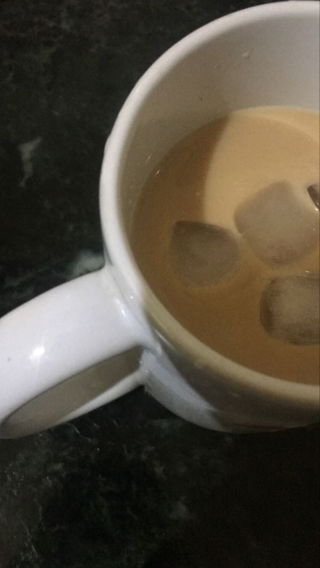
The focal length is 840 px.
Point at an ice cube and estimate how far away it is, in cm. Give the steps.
Pixel: (278, 224)
Edges: (246, 200), (311, 249)
Size in the image = √((311 − 246)² + (249 − 200)²) = 81 px
Actual size ≈ 1.9 cm
Depth = focal length × actual size ÷ size in the image = 840 × 1.9 ÷ 81 = 19.7 cm
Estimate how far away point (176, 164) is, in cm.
19.5
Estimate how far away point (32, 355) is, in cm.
14.2
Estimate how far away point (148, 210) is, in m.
0.190
